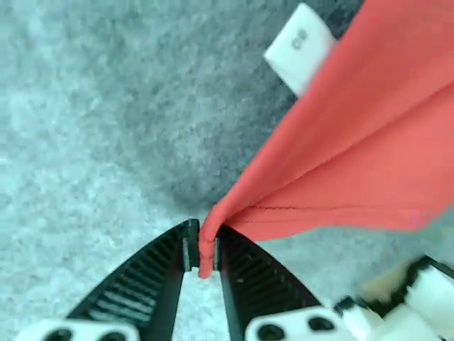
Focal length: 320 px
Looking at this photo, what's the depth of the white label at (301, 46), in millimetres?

97 millimetres.

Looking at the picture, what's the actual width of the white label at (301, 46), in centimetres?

1.6 centimetres.

